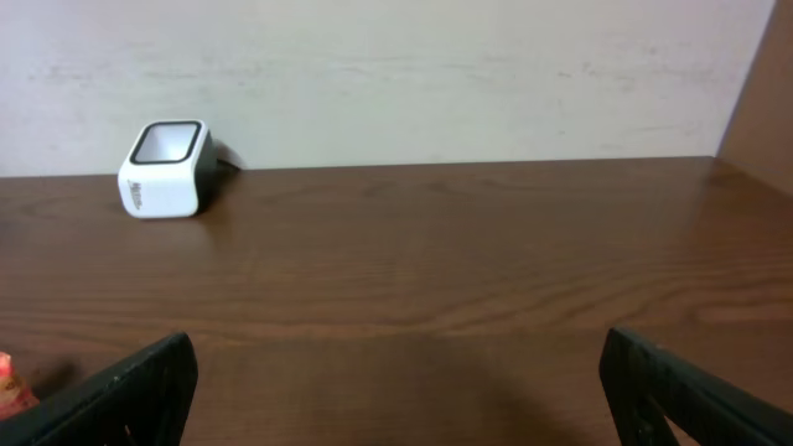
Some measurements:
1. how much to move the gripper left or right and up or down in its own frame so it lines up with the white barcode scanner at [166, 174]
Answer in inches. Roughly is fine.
Move the gripper 10 inches left and 3 inches down.
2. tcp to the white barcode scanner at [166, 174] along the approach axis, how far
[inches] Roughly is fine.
14 inches in the pointing direction.
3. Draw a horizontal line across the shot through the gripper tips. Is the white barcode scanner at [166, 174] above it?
Yes.
